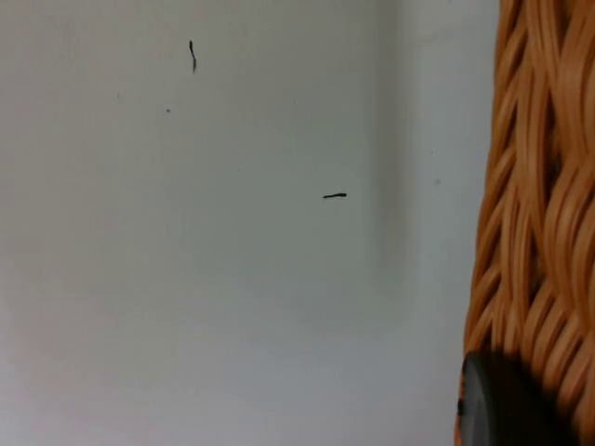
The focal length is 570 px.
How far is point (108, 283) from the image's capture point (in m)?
0.277

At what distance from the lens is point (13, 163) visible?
250mm

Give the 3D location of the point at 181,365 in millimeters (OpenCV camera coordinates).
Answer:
(-63, 70, 301)

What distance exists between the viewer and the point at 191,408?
1.012 ft

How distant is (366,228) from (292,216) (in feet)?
0.158

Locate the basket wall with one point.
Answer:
(539,214)

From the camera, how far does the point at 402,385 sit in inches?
14.36

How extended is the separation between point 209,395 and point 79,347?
0.074m

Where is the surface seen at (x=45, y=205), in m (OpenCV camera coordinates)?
(-0.115, -0.012, 0.259)

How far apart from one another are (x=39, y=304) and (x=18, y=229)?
3.7cm

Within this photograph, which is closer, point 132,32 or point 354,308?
point 132,32

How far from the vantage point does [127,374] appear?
29.0 cm

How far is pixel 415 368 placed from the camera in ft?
1.202

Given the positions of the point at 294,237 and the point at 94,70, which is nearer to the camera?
the point at 94,70

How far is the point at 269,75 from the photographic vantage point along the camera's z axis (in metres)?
0.288

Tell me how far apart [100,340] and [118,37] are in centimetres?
14.3

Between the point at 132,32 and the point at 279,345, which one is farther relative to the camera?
the point at 279,345

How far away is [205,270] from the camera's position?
0.971 ft
